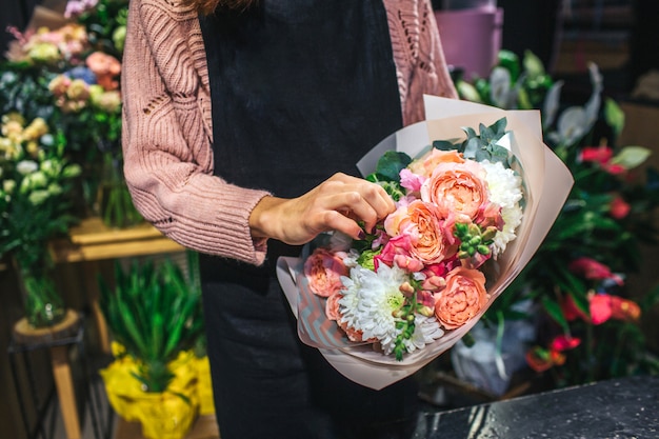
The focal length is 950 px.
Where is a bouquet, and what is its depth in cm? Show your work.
Pixel: (441, 241)
Opposite edges: (327, 359), (538, 115)
Apparent size = sqrt((538 - 327)^2 + (359 - 115)^2) = 323 px
Physical size ≈ 38.0 cm
Depth = focal length * physical size / apparent size = 950 * 38.0 / 323 = 111.8 cm
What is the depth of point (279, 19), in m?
1.347
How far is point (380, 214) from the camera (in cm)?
110.8
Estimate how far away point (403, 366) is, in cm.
111.9
